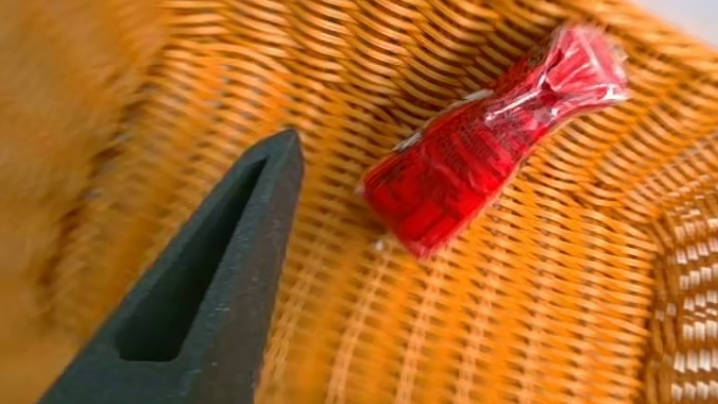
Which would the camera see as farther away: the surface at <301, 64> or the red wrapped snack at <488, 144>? The surface at <301, 64>.
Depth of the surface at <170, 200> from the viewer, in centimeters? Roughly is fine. 25 cm.
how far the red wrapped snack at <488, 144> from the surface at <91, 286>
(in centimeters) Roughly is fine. 13 cm.
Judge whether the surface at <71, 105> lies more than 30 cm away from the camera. No.
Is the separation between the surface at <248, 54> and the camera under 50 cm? Yes.
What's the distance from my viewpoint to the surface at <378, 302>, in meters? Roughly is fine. 0.26 m.
